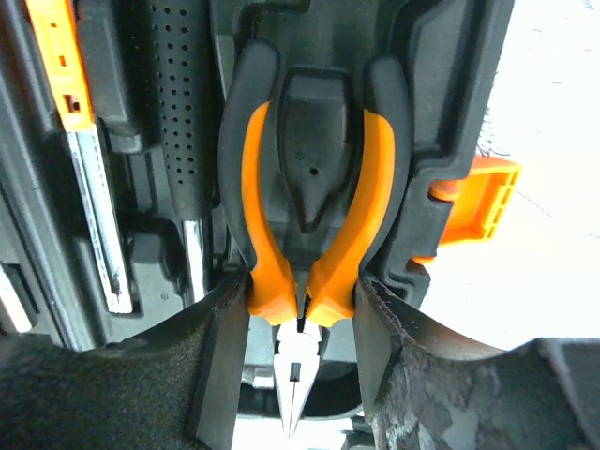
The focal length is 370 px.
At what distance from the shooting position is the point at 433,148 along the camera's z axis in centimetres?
11.8

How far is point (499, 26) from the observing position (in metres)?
0.10

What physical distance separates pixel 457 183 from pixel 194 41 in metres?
0.10

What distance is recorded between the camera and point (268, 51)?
104mm

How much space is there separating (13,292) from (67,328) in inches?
1.22

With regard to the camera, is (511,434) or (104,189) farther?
(104,189)

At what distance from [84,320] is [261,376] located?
0.09 m

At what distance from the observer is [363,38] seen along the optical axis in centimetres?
12.0

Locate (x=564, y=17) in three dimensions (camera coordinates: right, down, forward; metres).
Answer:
(0.089, -0.072, 0.123)

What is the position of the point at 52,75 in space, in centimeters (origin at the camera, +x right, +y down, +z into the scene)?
(-7.5, -4.6, 10.9)

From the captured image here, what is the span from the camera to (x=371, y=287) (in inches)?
4.63

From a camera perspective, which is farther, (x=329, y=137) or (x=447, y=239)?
(x=447, y=239)

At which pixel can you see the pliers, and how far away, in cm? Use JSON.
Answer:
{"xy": [258, 206], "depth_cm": 12.1}

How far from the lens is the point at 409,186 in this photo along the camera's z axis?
123 mm

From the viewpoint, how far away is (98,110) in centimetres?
11.7

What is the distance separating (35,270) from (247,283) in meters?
0.09

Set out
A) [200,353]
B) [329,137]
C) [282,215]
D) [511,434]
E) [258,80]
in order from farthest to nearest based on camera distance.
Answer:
1. [282,215]
2. [329,137]
3. [258,80]
4. [200,353]
5. [511,434]

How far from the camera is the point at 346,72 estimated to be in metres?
0.12
